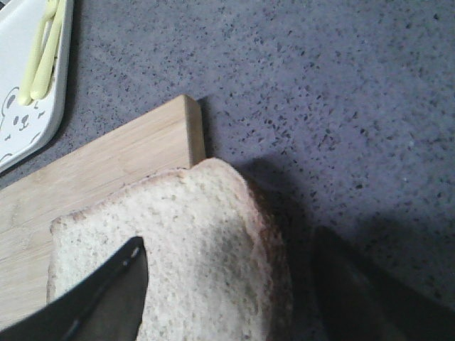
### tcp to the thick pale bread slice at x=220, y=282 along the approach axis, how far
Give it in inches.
0.7in.

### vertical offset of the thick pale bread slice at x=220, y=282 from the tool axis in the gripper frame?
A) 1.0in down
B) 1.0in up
A

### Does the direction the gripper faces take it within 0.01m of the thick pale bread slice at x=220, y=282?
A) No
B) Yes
A

